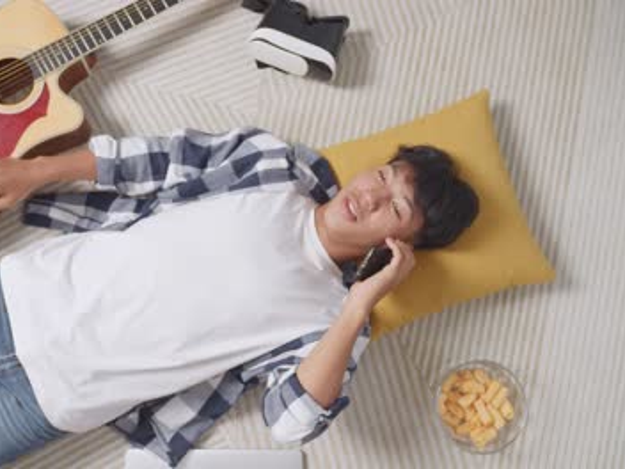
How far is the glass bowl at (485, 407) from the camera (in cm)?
145.5
